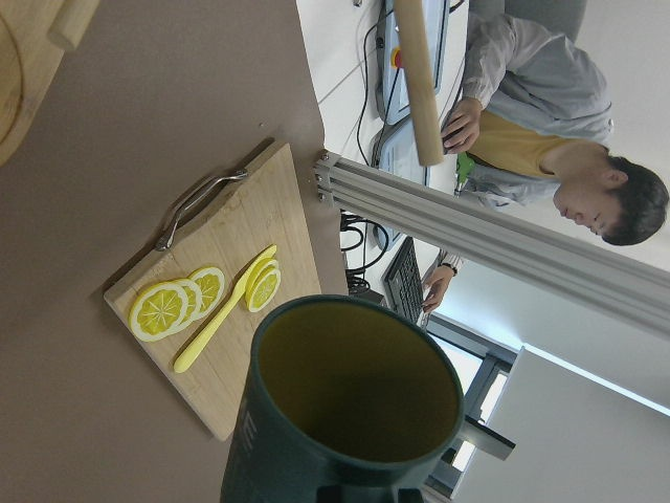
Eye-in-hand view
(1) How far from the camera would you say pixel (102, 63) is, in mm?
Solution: around 334 millimetres
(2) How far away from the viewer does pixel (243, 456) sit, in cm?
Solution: around 16.3 centimetres
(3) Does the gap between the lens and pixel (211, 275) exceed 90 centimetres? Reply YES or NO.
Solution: NO
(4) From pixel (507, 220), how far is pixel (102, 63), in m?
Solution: around 0.392 metres
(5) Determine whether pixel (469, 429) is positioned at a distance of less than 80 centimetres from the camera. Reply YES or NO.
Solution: NO
